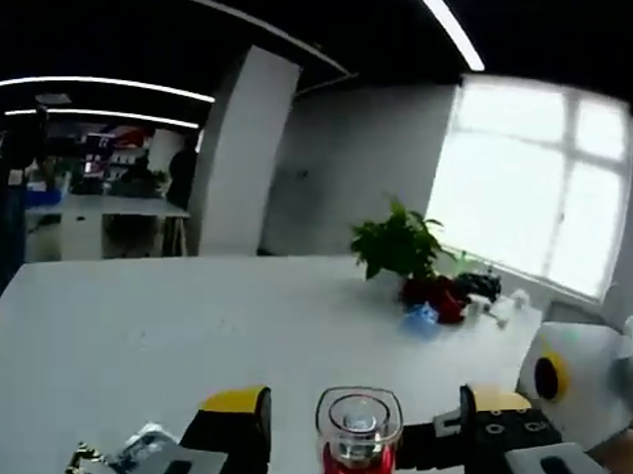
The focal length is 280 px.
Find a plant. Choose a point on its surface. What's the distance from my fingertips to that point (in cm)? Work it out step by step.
Where the fingertips would meet: at (351, 377), depth ~ 12.4 cm
Plant: at (399, 245), depth ~ 99.3 cm
Forward = object depth - fingertip depth = 99.3 - 12.4 = 86.9 cm
Right of the fingertips ~ 15.4 cm
Down from the fingertips ~ -13.9 cm
Straight-line distance = sqrt(forward**2 + right**2 + down**2) = sqrt(86.9**2 + 15.4**2 + (-13.9)**2) = 89.3 cm
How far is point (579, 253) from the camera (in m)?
1.64
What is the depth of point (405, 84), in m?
2.40
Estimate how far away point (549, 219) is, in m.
1.78
